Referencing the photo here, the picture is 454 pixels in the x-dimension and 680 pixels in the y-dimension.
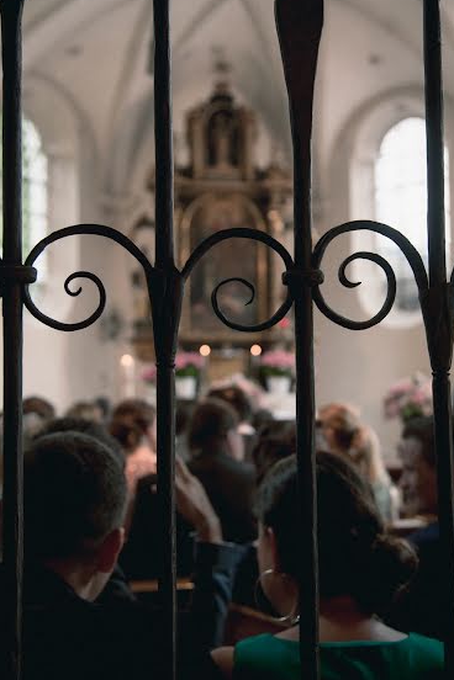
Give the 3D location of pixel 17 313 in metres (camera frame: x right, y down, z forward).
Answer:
(-0.27, -0.03, 1.39)

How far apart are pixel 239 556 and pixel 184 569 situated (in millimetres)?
1691

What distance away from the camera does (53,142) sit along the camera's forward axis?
51.9 feet

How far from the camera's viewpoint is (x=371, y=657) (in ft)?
5.71

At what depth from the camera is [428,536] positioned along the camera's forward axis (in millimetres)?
2794

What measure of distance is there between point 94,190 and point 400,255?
15.4 ft

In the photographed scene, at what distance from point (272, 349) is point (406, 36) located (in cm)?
470

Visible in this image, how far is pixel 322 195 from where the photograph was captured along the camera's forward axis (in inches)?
628

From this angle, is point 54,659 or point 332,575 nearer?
point 54,659

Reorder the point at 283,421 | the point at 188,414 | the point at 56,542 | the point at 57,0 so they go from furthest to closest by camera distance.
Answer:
the point at 57,0
the point at 188,414
the point at 283,421
the point at 56,542

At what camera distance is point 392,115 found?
15798 millimetres

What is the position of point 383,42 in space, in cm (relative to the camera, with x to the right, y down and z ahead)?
(221, -422, 1517)

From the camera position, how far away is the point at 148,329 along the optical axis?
49.4 feet

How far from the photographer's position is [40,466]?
1.81 meters

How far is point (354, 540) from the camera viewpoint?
1876 millimetres

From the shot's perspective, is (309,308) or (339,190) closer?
(309,308)

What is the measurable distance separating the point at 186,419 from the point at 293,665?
4.31 metres

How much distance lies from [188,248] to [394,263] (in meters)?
3.25

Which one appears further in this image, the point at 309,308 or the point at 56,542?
the point at 56,542

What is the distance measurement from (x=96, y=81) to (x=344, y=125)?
3.71 m

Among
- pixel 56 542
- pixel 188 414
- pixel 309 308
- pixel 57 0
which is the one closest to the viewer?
pixel 309 308

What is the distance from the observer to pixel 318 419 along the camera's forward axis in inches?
191

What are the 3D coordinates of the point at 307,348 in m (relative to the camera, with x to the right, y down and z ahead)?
(0.11, 0.01, 1.42)
